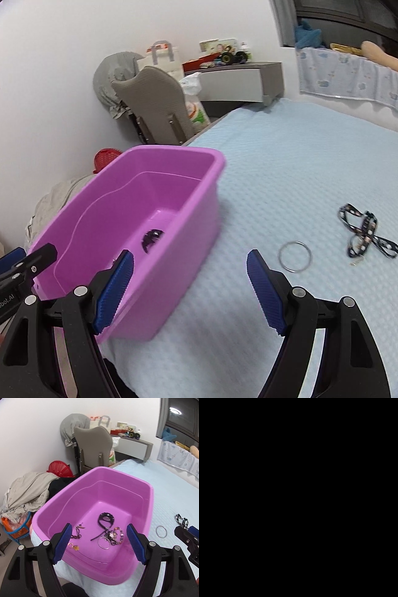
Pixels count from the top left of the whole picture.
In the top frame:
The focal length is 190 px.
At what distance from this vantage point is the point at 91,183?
0.343 m

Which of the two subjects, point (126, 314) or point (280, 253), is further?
point (280, 253)

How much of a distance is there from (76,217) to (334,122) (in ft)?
3.600

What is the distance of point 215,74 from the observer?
2.768ft

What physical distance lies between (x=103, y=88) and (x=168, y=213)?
107.1 centimetres

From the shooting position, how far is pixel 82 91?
93.5cm

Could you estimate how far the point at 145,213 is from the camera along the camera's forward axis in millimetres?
480

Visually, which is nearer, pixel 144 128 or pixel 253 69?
pixel 253 69

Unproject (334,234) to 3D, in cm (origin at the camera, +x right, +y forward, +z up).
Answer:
(30.6, 33.7, -7.3)

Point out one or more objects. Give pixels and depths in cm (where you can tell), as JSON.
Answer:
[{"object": "silver bangle", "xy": [294, 256]}, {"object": "purple plastic tub", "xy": [204, 195], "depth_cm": 24.9}, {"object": "black patterned ribbon", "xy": [368, 234]}, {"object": "bed", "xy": [311, 159], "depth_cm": 53.2}]

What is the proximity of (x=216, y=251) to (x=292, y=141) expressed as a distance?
1.714 ft

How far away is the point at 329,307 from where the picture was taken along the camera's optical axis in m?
0.063

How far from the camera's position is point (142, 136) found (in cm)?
122.3

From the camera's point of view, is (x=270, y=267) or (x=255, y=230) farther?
(x=255, y=230)

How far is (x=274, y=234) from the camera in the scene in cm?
37.9

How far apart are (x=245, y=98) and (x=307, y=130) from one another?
0.363m

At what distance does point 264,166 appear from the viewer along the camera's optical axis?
55.2 cm

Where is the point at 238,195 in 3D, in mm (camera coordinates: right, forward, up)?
(103, 484, 9)
